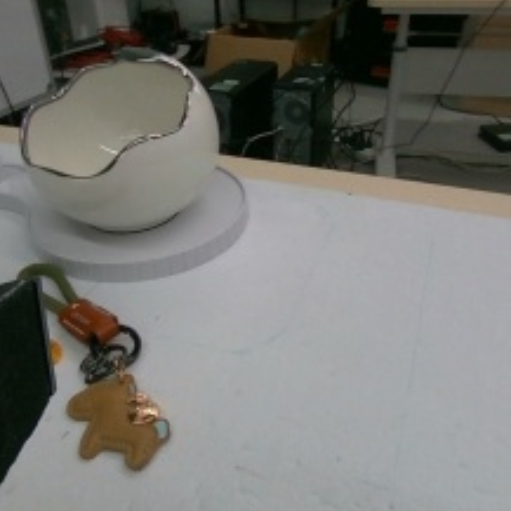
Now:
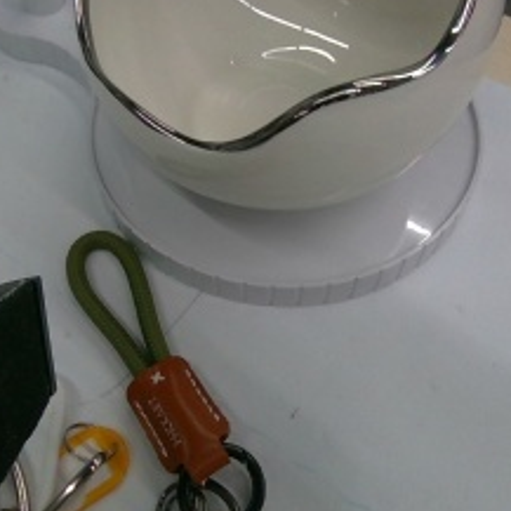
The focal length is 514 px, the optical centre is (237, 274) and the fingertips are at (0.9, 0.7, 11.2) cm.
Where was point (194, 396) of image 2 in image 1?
[96, 307]
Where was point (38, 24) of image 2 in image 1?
out of view
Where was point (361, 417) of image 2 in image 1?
[195, 312]
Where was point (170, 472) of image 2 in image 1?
[86, 340]
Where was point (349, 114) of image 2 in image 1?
[148, 150]
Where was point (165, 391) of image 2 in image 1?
[80, 308]
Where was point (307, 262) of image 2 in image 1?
[155, 250]
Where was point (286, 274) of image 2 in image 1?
[145, 256]
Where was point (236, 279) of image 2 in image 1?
[117, 262]
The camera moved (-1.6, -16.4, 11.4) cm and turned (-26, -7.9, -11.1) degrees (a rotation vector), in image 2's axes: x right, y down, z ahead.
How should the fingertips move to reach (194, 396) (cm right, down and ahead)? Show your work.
Same point in image 1: (96, 307)
Lens distortion: small
Without the rotation = (96, 307) rotated by (26, 7.9, 11.1) degrees = (182, 43)
Parallax in y = 43 − 396 = -353 px
Pixels from centre = 43 − 274 = -231 px
Depth = (focal length × move down − pixels from centre × move ahead) ÷ parallax = (514 × (-16.4) − (-231) × 11.4) ÷ (-353) = (-8429.6 − (-2633.4)) ÷ (-353) = -5796.2 ÷ (-353) = 16.4 cm
Right of the camera = (x − centre x) × depth ÷ focal length = (194 − 237) × 16.4 ÷ 514 = -1.4 cm
Down from the camera = (y − centre y) × depth ÷ focal length = (396 − 274) × 16.4 ÷ 514 = 3.9 cm
From the fingertips = (right, down, depth) − fingertips = (-1.4, 3.9, 16.4) − (0.9, 0.7, 11.2) = (-2.3, 3.2, 5.2) cm
Would closing now pinch that exact spot? no
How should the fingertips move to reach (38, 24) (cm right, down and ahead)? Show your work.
Same point in image 1: out of view, so can't triangulate
Estimated depth ≈ 25.3 cm
Right of the camera = (x − centre x) × depth ÷ focal length = (38 − 237) × 25.3 ÷ 514 = -9.8 cm
Down from the camera = (y − centre y) × depth ÷ focal length = (24 − 274) × 25.3 ÷ 514 = -12.3 cm
From the fingertips = (right, down, depth) − fingertips = (-9.8, -12.3, 25.3) − (0.9, 0.7, 11.2) = (-10.7, -13.0, 14.1) cm
Would closing now pinch that exact spot? no
